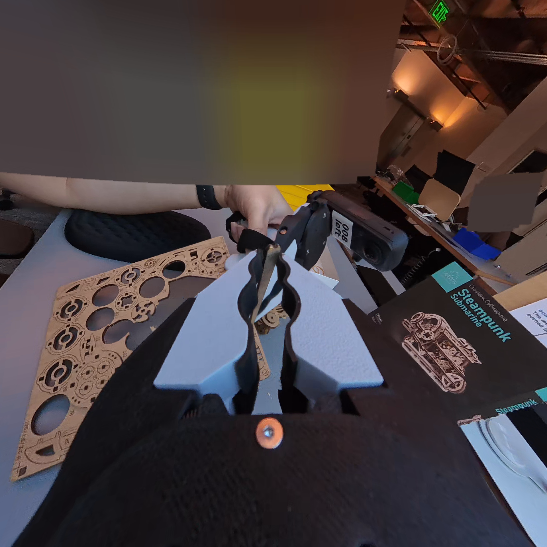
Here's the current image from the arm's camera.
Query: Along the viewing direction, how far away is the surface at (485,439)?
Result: 36.8 cm
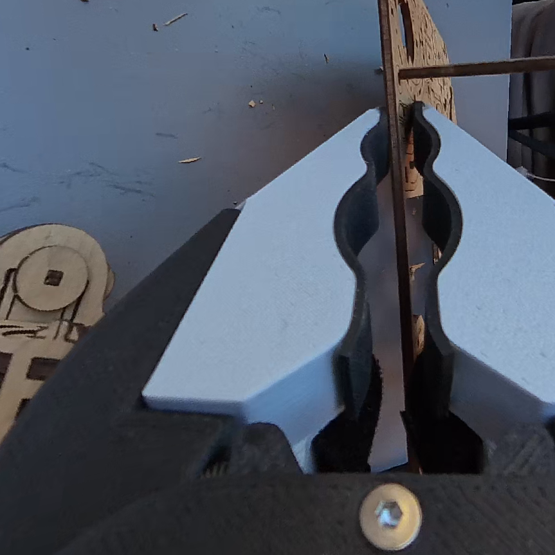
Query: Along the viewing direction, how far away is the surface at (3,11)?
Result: 15.4 cm
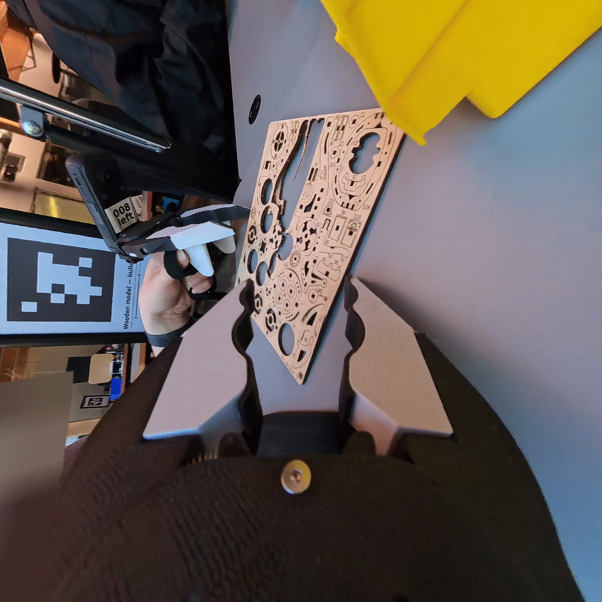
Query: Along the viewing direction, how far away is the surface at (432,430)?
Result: 6.2 cm
